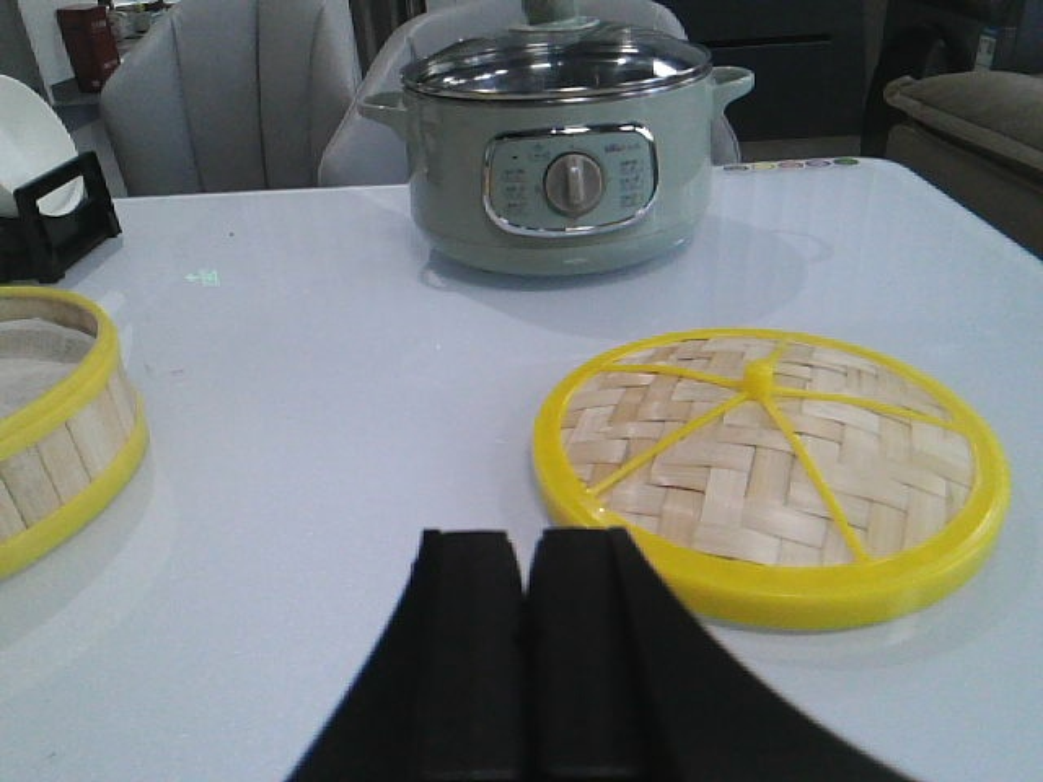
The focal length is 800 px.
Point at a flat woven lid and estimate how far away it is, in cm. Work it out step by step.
Position in the image: (766, 473)
Edge pixels: (533, 447), (1004, 510)
Span in the image = √((1004 − 533)² + (510 − 447)²) = 475 px
Physical span ≈ 20.6 cm
Distance = focal length × physical span ÷ span in the image = 800 × 20.6 ÷ 475 = 34.7 cm
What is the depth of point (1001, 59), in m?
1.577
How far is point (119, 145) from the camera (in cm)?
144.9
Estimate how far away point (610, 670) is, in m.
0.087
